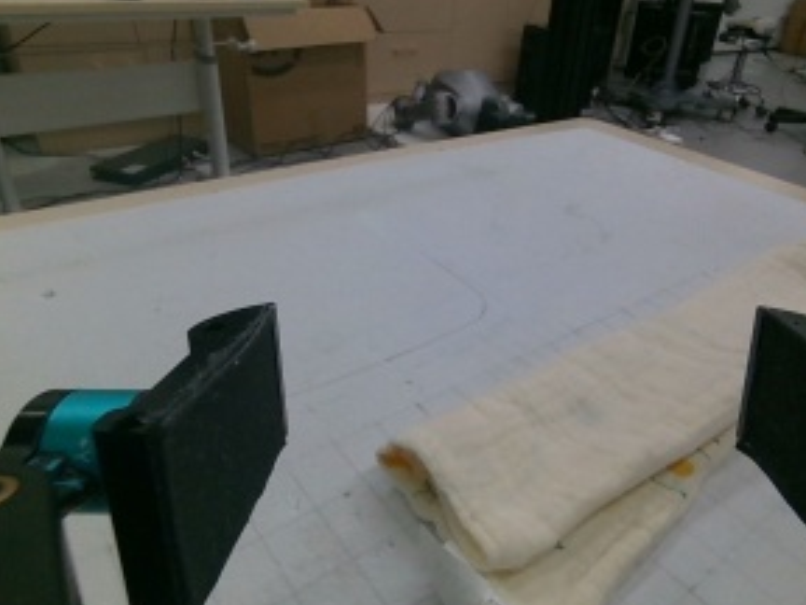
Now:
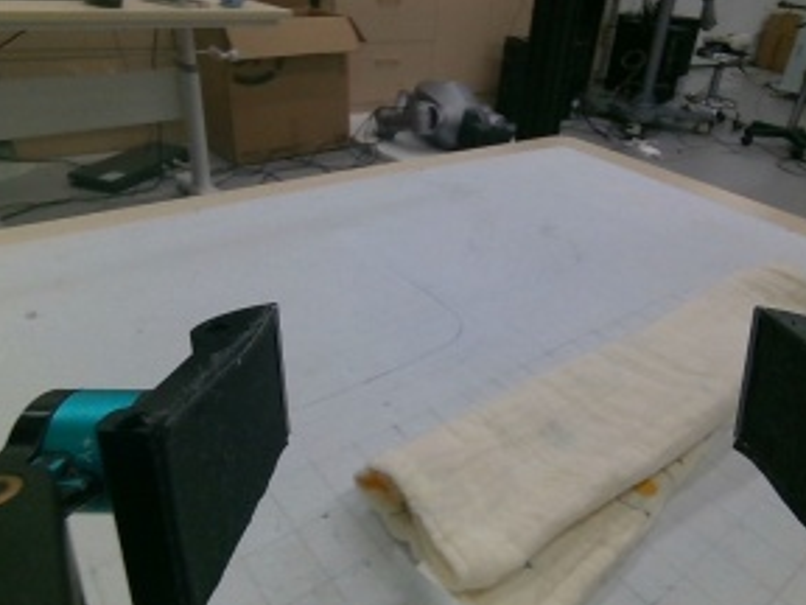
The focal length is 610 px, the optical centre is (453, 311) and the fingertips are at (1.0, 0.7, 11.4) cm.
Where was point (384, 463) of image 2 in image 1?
[408, 440]
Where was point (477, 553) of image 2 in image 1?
[506, 532]
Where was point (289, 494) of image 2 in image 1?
[309, 472]
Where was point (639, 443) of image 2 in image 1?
[674, 421]
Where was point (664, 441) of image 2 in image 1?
[701, 419]
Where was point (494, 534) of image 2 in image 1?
[524, 513]
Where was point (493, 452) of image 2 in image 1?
[521, 429]
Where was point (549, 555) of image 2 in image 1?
[582, 536]
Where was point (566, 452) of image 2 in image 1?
[597, 430]
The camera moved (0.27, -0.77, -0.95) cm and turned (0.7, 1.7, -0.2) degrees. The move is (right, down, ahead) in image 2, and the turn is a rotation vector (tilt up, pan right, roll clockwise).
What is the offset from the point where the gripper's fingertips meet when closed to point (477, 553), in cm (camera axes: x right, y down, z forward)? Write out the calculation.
Same point in image 1: (506, 532)
Lens distortion: small
With the camera's turn undone = (506, 532) rotated by (-0.7, -1.7, 0.2) degrees = (487, 540)
Shift in y = 540 - 553 = -13 px
Pixels from centre = 540 - 311 = 229 px
Depth = (focal length * move down - pixels from centre * move ahead) / shift = (610 * (-0.77) - 229 * (-0.95)) / (-13) = (-469.7 - (-217.55)) / (-13) = -252.15 / (-13) = 19.4 cm
Right of the camera = (x - centre x) * depth / focal length = (477 - 453) * 19.4 / 610 = 0.8 cm
Down from the camera = (y - centre y) * depth / focal length = (553 - 311) * 19.4 / 610 = 7.7 cm
Offset = (right, down, depth) - fingertips = (0.8, 7.7, 19.4) - (1.0, 0.7, 11.4) = (-0.2, 7.0, 8.0) cm
Between the fingers? no
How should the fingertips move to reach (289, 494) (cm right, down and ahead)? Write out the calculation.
Same point in image 1: (309, 472)
Lens distortion: small
With the camera's turn undone = (309, 472) rotated by (-0.7, -1.7, 0.2) degrees = (289, 481)
Shift in y = 481 - 494 = -13 px
Pixels from centre = 481 - 311 = 170 px
Depth = (focal length * move down - pixels from centre * move ahead) / shift = (610 * (-0.77) - 170 * (-0.95)) / (-13) = (-469.7 - (-161.5)) / (-13) = -308.2 / (-13) = 23.7 cm
Right of the camera = (x - centre x) * depth / focal length = (289 - 453) * 23.7 / 610 = -6.4 cm
Down from the camera = (y - centre y) * depth / focal length = (494 - 311) * 23.7 / 610 = 7.1 cm
Offset = (right, down, depth) - fingertips = (-6.4, 7.1, 23.7) - (1.0, 0.7, 11.4) = (-7.4, 6.4, 12.3) cm
Between the fingers? no
